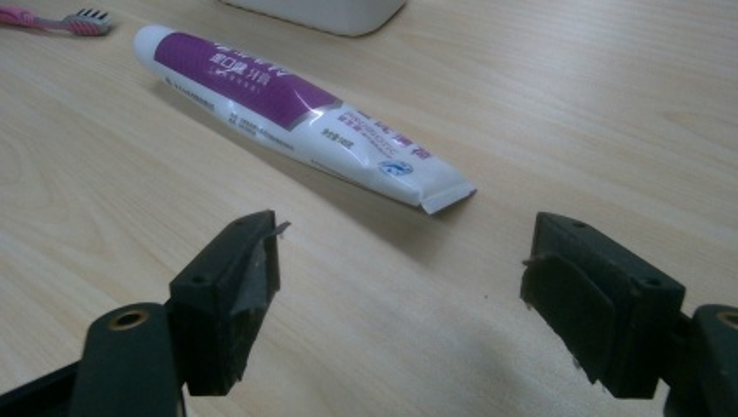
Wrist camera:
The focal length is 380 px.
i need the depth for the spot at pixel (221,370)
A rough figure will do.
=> 7 centimeters
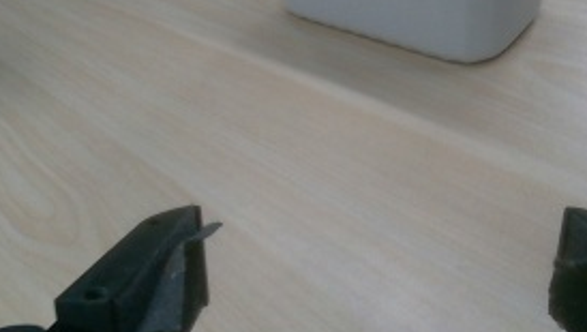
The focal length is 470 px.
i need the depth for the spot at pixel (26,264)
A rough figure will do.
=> 21 centimeters
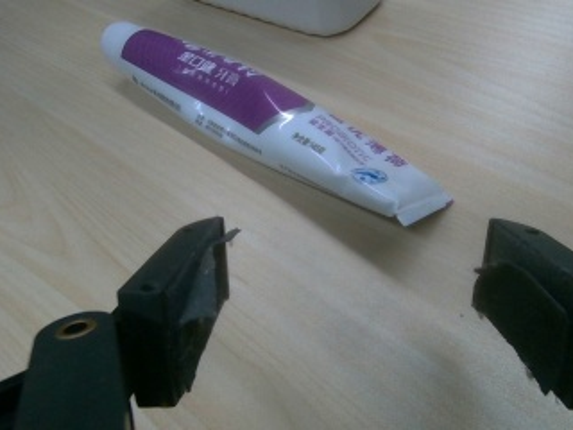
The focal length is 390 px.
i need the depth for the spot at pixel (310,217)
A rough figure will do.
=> 16 centimeters
